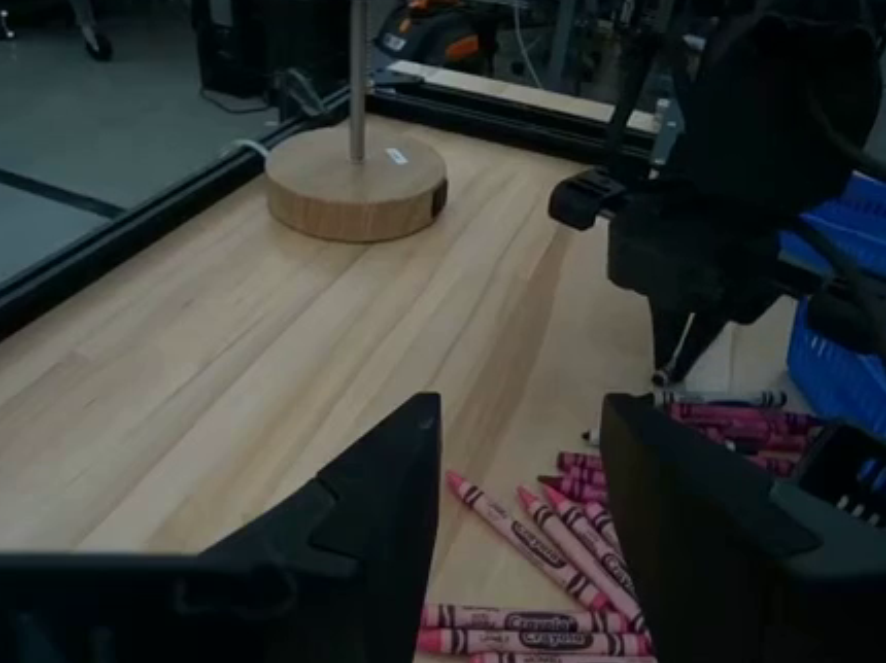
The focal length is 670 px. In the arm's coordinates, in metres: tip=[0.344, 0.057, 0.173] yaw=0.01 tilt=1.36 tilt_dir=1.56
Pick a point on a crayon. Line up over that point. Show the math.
Crayon: pixel (505, 524)
Going straight down, the gripper lands: below the picture
Error right in the picture ≈ 0.026 m
Error up in the picture ≈ 0.122 m
Picture right, in the arm's axes = (cos(yaw), sin(yaw)) = (cos(0.01), sin(0.01)) = (1.000, 0.010)
Picture up, in the arm's axes = (-sin(yaw), cos(yaw)) = (-0.010, 1.000)
Move = error right × picture right + error up × picture up = 0.026 × (1.000, 0.010) + 0.122 × (-0.010, 1.000) = (0.025, 0.122) m
Target = tip + move = (0.344, 0.057) + (0.025, 0.122) = (0.369, 0.179) m
Distance to move = √(0.025² + 0.122²) = 0.125 m
Lined up before moving (within 0.02 m)? 0.125 ≥ 0.02, so no
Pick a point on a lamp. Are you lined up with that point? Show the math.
Lamp: pixel (359, 192)
Going straight down, the gripper lands: below the picture
Error right in the picture ≈ -0.075 m
Error up in the picture ≈ 0.373 m
Picture right, in the arm's axes = (cos(yaw), sin(yaw)) = (cos(0.01), sin(0.01)) = (1.000, 0.010)
Picture up, in the arm's axes = (-sin(yaw), cos(yaw)) = (-0.010, 1.000)
Move = error right × picture right + error up × picture up = -0.075 × (1.000, 0.010) + 0.373 × (-0.010, 1.000) = (-0.079, 0.372) m
Target = tip + move = (0.344, 0.057) + (-0.079, 0.372) = (0.265, 0.429) m
Distance to move = √((-0.079)² + 0.372²) = 0.380 m
Lined up (within 0.02 m)? 0.380 ≥ 0.02, so no
